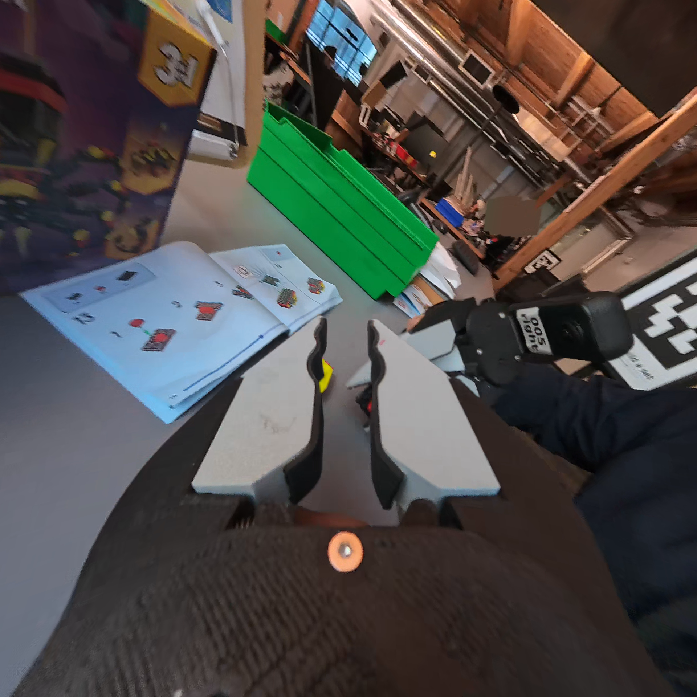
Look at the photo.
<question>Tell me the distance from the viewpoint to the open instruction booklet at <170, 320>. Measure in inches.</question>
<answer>7.2 inches</answer>
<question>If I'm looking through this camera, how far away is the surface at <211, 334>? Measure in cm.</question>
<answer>19.0 centimetres</answer>
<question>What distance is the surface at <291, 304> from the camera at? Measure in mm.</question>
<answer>288 millimetres</answer>
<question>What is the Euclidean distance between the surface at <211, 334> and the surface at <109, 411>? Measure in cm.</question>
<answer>6.8 centimetres</answer>
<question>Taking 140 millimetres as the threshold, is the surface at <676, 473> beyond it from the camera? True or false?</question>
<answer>true</answer>
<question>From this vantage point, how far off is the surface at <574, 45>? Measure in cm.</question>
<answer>393.2 centimetres</answer>
